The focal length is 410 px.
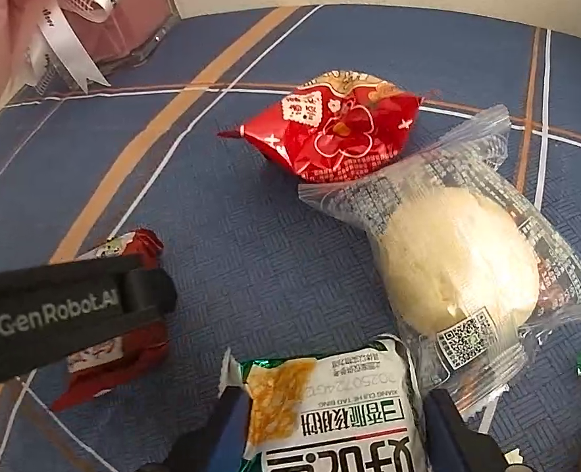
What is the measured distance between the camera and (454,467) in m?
0.07

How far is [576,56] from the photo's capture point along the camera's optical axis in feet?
0.72

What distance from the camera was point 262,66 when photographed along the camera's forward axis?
0.28 meters

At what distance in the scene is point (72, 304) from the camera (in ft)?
0.24

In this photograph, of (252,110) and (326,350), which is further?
(252,110)

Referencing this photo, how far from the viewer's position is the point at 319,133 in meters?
0.16

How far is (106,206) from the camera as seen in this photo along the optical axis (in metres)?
0.23

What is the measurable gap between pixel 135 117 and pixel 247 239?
0.17 meters

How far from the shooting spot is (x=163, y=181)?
0.741 ft

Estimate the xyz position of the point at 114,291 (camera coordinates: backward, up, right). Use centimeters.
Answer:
(-8.6, -1.2, -4.0)

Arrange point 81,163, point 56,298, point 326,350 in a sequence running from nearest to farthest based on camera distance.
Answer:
point 56,298, point 326,350, point 81,163

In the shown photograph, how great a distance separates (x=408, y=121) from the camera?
14.0 centimetres

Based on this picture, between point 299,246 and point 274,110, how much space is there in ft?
0.19

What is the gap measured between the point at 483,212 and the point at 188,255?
0.13m

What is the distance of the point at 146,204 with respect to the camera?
0.22 m

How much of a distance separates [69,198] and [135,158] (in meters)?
0.06

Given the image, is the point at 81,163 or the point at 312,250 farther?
the point at 81,163

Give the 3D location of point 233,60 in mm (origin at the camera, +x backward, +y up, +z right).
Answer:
(-299, 140, -47)

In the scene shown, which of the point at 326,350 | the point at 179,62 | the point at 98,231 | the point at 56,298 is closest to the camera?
the point at 56,298

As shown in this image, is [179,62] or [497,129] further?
[179,62]

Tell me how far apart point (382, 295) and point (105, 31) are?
0.35 meters

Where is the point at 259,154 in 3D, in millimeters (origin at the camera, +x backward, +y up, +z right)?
(-216, 44, -17)

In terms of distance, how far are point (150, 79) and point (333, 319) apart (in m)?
0.28
